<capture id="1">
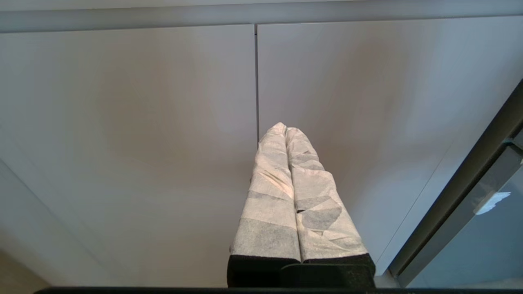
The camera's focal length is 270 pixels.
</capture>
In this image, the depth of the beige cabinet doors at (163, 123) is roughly 52 cm.
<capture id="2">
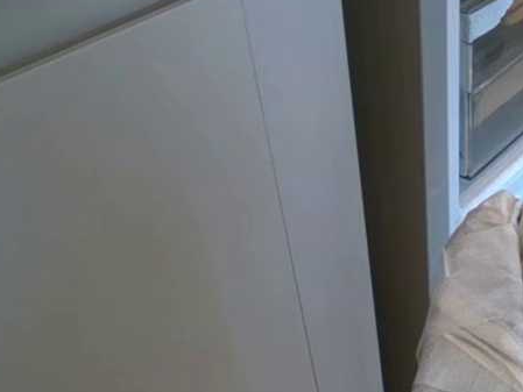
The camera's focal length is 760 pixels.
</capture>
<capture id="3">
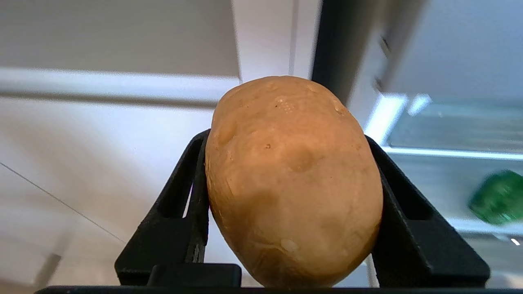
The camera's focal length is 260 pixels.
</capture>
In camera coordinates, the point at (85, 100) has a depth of 32 cm.
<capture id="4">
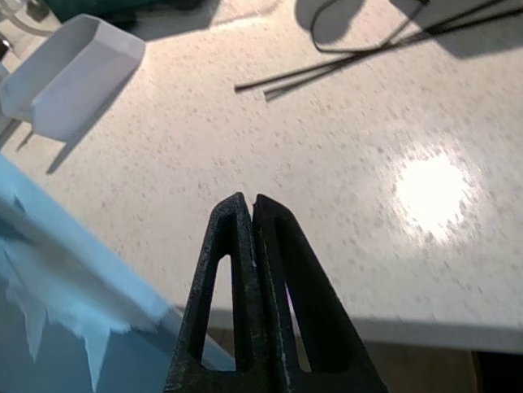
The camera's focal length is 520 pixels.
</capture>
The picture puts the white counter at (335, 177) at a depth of 39 cm.
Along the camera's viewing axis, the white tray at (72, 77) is 51 cm out.
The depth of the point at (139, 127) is 51 cm.
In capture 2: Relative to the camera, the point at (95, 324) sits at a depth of 37 cm.
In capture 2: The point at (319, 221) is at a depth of 46 cm.
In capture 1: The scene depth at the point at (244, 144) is 58 cm.
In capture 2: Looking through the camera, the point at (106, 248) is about 36 cm away.
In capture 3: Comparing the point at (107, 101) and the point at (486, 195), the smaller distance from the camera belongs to the point at (107, 101).
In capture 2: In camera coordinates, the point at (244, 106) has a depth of 39 cm.
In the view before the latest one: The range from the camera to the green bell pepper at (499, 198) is 40 cm.
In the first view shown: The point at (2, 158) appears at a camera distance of 54 cm.
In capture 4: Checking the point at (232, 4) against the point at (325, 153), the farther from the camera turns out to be the point at (232, 4).
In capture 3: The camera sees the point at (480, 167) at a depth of 42 cm.
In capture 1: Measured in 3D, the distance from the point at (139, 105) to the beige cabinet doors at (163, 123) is 5 cm.
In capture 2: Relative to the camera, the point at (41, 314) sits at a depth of 35 cm.
